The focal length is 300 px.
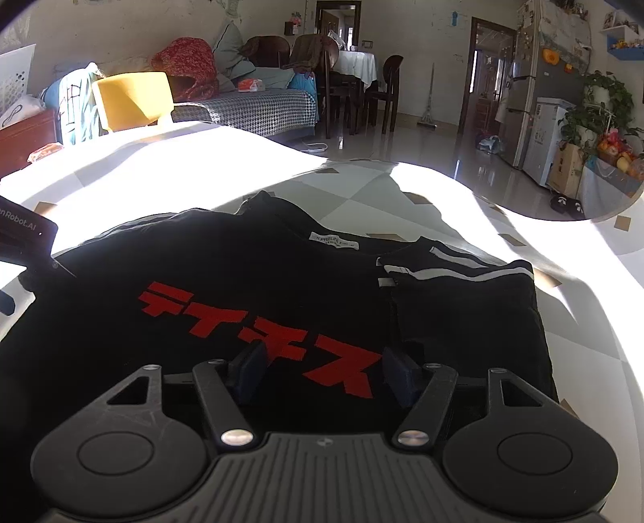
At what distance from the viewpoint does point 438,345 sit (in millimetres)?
153

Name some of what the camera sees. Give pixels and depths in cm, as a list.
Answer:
- black T-shirt (250, 290): 19.7 cm

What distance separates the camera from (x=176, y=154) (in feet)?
1.76

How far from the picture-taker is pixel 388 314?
0.19 m

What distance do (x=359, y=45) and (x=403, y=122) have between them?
58.33 inches

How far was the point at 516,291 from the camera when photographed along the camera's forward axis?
18.7 centimetres

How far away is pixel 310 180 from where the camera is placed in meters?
0.45

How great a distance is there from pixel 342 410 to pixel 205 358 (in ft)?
0.26

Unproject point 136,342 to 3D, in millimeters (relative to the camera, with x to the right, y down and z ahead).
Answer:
(-117, 39, 159)

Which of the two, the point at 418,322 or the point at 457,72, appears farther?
the point at 457,72

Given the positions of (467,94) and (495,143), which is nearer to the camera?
(495,143)

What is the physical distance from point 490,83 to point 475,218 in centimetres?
496.2

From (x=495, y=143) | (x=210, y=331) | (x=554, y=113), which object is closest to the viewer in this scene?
(x=210, y=331)

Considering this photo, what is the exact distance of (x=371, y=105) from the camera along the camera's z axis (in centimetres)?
254.7

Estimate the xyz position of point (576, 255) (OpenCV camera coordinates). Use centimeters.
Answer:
(45.7, -4.6, 39.3)

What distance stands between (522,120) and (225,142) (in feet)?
8.63

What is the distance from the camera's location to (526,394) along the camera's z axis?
0.224 ft

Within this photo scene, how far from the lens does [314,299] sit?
0.19 metres
